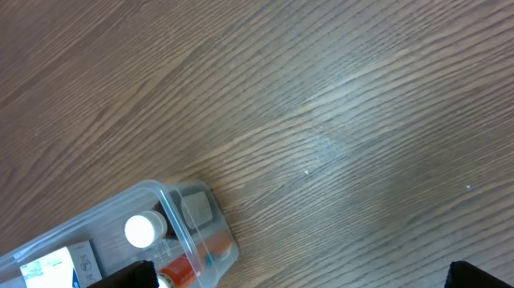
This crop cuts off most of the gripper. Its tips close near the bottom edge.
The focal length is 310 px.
end effector advance needed to reach the container at (105,241) (millimetres) = 266
side offset from the fingertips to the container at (105,241) (millimetres; positive means right) = -269
